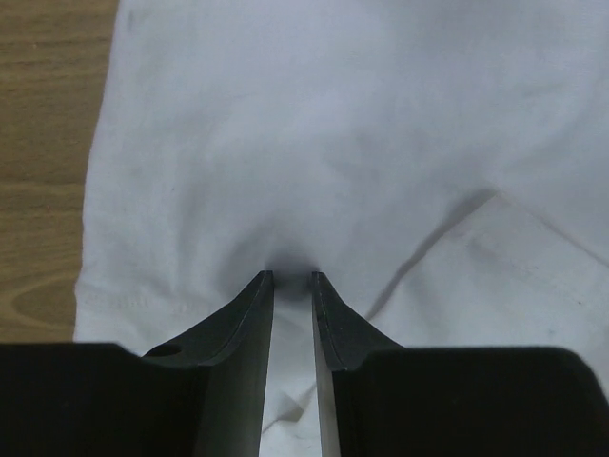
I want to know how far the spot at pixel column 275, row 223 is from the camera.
143 mm
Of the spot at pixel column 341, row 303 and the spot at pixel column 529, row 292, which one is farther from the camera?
The spot at pixel column 529, row 292
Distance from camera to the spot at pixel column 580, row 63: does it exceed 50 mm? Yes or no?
Yes
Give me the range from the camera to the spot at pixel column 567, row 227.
136 mm
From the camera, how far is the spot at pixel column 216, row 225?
144 mm
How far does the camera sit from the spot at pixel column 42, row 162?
136 mm
